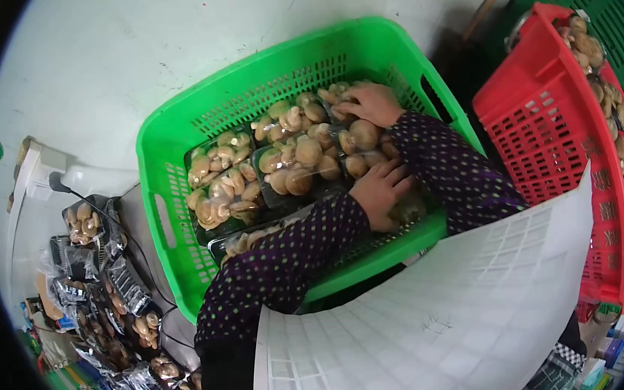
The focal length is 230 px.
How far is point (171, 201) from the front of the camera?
0.42m

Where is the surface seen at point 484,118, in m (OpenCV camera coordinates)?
(0.353, -0.155, 0.358)

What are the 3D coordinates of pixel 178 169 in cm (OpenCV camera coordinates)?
(-32.2, -5.5, 48.6)

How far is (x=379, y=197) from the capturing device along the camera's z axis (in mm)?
335

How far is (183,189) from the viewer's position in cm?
47.8

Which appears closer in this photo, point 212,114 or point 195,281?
point 195,281

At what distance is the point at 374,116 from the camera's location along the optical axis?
39.1cm

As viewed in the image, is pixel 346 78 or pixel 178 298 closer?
pixel 178 298

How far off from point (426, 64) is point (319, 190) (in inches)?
12.68

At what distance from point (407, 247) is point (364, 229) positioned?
0.07m

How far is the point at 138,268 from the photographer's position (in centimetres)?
55.0

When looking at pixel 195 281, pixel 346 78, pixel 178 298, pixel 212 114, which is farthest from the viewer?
pixel 346 78

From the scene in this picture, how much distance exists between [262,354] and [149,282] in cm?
60.0

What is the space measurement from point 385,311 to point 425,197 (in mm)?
266

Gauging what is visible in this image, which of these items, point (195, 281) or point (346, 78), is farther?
point (346, 78)

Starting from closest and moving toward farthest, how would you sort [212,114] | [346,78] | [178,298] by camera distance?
[178,298], [212,114], [346,78]

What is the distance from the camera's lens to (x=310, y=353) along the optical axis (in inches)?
6.77

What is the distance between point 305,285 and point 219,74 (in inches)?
15.43

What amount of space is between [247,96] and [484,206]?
485 mm

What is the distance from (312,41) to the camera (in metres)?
0.37

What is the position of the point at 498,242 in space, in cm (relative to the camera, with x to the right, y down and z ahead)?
(17.4, 4.9, 16.2)

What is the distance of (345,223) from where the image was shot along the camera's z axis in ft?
1.03

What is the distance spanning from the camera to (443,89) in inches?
12.92
